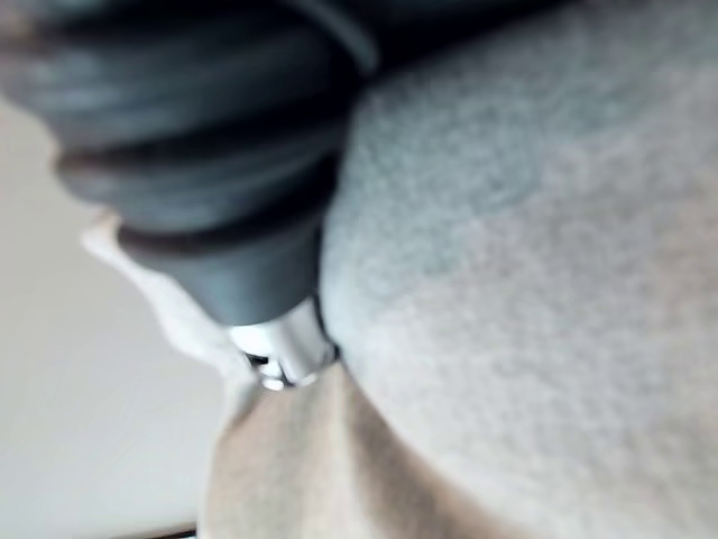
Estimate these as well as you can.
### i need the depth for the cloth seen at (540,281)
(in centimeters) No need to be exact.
About 7 cm.

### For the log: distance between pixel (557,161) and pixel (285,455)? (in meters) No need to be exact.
It's about 0.09 m.

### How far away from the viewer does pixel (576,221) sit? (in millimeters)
I'd say 64 mm.

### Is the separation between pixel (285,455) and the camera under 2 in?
nope

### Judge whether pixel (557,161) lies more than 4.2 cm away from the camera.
yep

